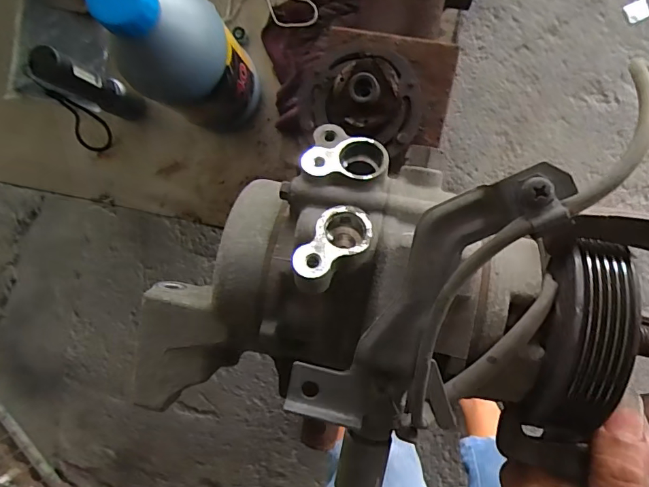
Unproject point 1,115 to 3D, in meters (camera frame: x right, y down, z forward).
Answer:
(-0.397, -0.157, 0.562)

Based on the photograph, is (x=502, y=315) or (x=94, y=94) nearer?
(x=502, y=315)

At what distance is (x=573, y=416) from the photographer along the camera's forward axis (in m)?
0.199

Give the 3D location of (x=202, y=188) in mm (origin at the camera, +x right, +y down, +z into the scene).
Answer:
(-131, -59, 491)

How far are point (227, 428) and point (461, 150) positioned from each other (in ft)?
3.277

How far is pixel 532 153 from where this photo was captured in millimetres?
1151

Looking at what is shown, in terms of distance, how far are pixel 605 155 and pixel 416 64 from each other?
39.59 inches

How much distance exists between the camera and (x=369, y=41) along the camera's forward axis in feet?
1.117

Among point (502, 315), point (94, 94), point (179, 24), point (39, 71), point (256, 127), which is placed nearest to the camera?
point (502, 315)

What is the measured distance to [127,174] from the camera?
506 mm

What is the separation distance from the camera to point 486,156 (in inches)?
46.05

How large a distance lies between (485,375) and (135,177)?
1.438 ft

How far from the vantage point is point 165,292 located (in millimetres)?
225

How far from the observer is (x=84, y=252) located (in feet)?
4.194

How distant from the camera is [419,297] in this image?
15.8cm

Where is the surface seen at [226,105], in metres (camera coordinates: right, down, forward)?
(-0.093, -0.131, 0.434)

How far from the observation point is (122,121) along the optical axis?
19.20 inches

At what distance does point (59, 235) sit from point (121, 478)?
75.0cm

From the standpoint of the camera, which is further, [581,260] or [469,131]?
[469,131]

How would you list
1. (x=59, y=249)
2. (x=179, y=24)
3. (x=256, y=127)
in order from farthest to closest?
(x=59, y=249)
(x=256, y=127)
(x=179, y=24)

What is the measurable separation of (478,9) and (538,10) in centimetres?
14.1

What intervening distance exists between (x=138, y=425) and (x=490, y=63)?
140.0cm

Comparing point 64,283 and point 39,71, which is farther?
point 64,283
